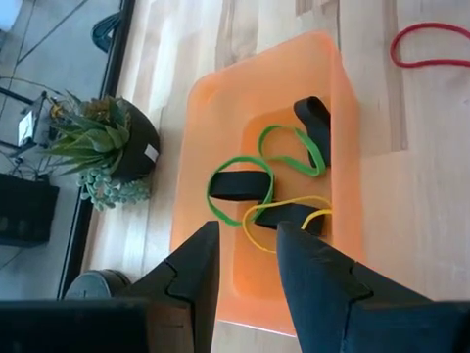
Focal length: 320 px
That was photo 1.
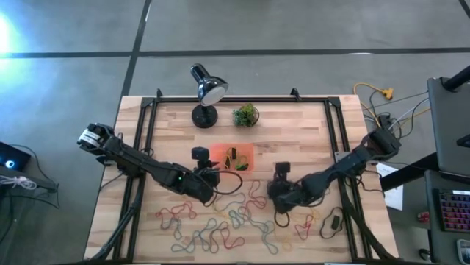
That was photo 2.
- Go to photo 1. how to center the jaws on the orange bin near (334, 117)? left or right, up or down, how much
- Right by 54 millimeters, then up by 27 millimeters
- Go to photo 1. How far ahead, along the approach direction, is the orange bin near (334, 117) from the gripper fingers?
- 84 millimeters
